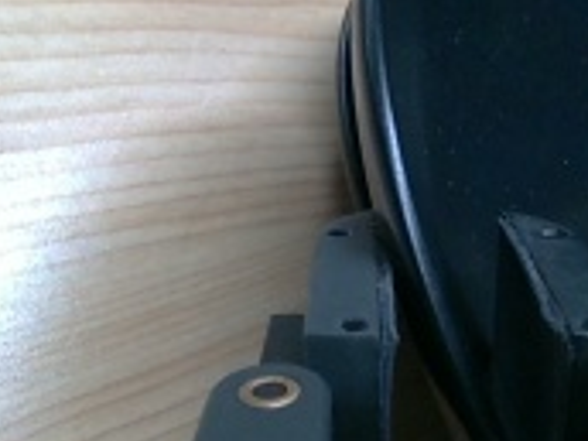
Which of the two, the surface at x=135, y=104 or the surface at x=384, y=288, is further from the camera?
the surface at x=135, y=104
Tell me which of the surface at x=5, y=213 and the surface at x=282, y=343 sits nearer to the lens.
the surface at x=282, y=343
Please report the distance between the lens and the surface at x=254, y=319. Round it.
about 0.16 m
